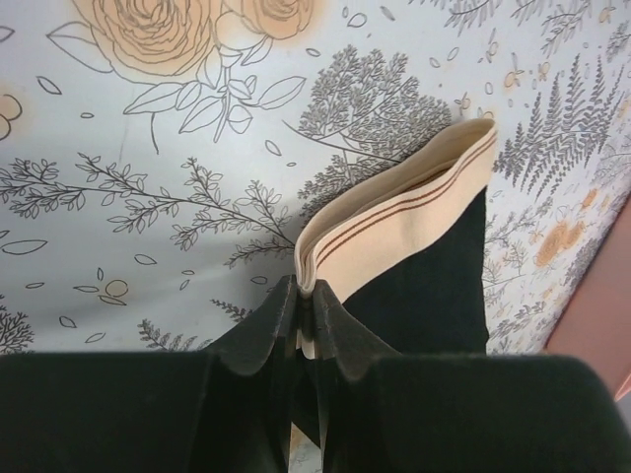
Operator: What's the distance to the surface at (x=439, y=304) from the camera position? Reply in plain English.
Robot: Looks like 26.3 cm.
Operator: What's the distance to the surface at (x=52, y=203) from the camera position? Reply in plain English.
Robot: Looks like 11.5 cm.
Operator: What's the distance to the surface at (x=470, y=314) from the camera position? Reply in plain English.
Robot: Looks like 29.5 cm.
